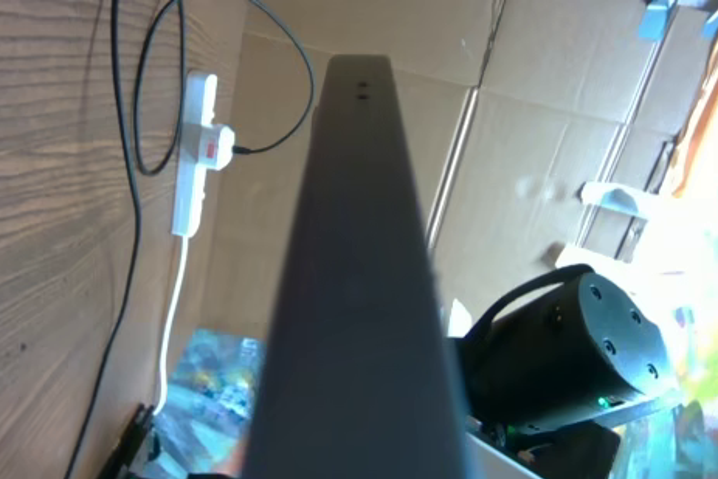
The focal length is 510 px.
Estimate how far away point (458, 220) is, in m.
1.017
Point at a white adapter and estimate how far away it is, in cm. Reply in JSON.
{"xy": [208, 138], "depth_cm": 59.7}
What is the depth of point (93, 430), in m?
0.498
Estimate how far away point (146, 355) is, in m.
0.658
